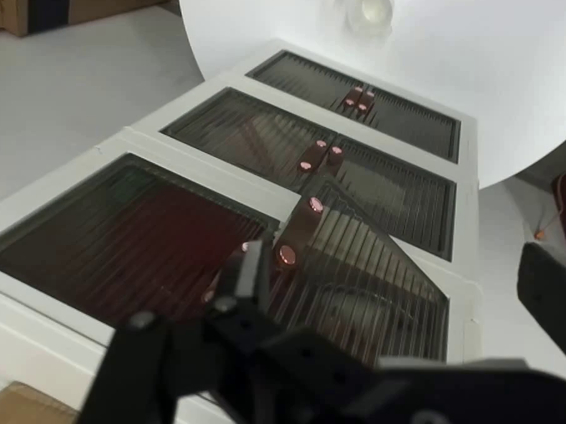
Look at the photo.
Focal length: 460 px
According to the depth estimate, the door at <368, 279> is 18.6 inches from the camera.
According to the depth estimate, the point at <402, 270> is 19.5 inches from the camera.
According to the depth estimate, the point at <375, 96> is 35.7 inches from the camera.
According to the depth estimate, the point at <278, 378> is 3.6 inches from the camera.
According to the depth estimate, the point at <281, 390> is 3.7 inches from the camera.
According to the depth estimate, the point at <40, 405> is 13.7 inches from the camera.
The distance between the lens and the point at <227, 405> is 4.5 inches.
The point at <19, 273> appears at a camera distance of 14.8 inches.
